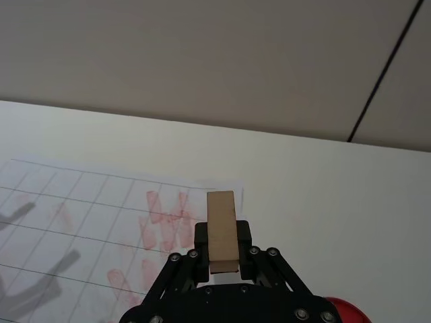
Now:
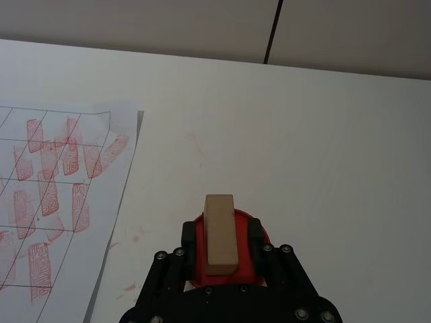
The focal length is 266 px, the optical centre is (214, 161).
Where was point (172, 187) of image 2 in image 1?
hidden
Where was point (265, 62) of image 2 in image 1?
[349, 139]
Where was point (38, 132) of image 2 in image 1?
[157, 204]
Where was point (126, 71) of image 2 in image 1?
[225, 148]
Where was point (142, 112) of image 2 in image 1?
[242, 189]
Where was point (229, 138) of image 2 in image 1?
[325, 218]
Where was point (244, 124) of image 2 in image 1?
[338, 204]
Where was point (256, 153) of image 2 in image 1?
[353, 235]
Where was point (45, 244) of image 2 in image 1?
hidden
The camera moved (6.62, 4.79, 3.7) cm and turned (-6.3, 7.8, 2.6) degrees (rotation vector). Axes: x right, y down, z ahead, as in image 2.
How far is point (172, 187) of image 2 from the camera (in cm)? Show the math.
In image 1: hidden, so can't triangulate
Estimated depth ≈ 23.8 cm
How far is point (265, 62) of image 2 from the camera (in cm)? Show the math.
In image 1: (349, 139)
Lens distortion: small
With the camera's turn undone = (349, 139) rotated by (6.3, -7.8, -2.6) degrees = (306, 106)
Disparity in y = 106 - 62 = 44 px
Pixels from centre = 106 - 161 = -55 px
Depth = (focal length × move down - pixels from centre × move ahead) / disparity = (266 × 4.79 - (-55) × 3.7) / 44 = (1274.14 - (-203.5)) / 44 = 1477.64 / 44 = 33.6 cm
